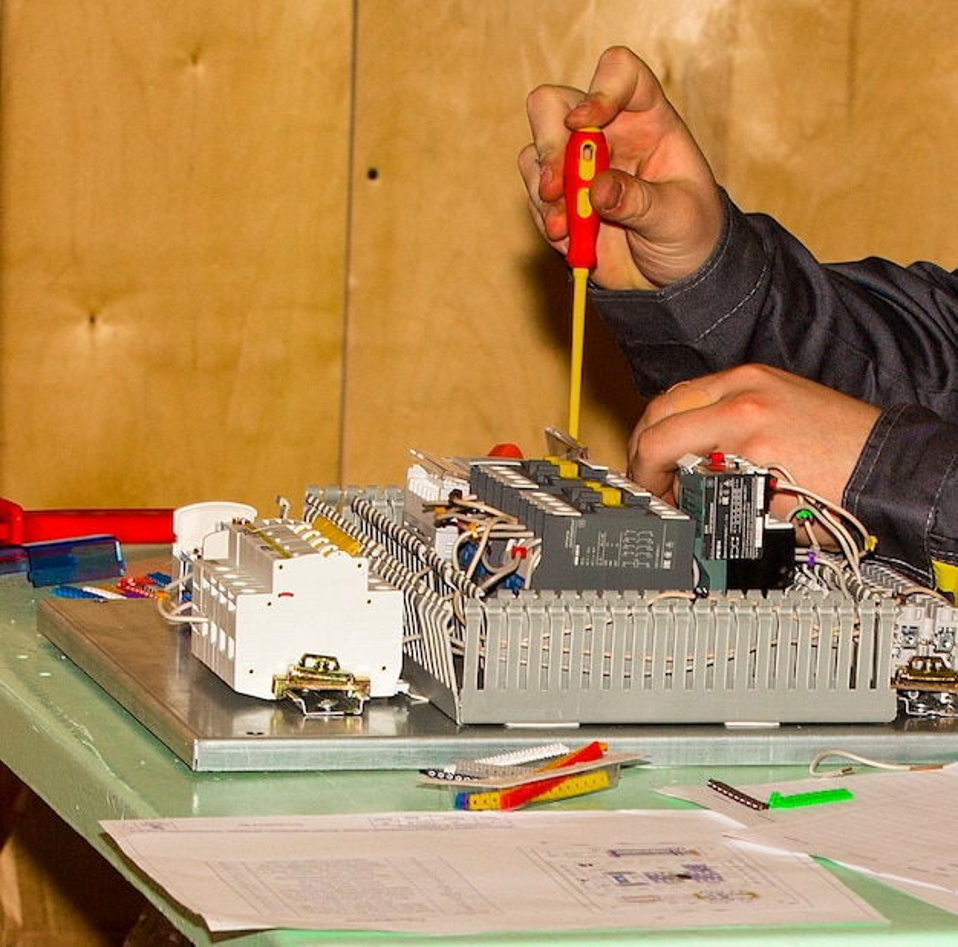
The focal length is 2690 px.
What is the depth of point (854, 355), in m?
1.65
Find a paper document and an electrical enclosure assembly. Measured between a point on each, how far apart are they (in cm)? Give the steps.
Paper document: pixel (482, 872), depth ~ 102.8 cm
Electrical enclosure assembly: pixel (620, 637), depth ~ 115.1 cm
Difference in the image plane ~ 10.2 cm
Depth difference = 115.1 - 102.8 = 12.3 cm
Total distance = sqrt(difference in the image plane**2 + depth difference**2) = sqrt(10.2**2 + 12.3**2) = 16.0 cm
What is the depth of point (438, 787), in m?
1.11
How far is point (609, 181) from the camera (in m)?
1.46
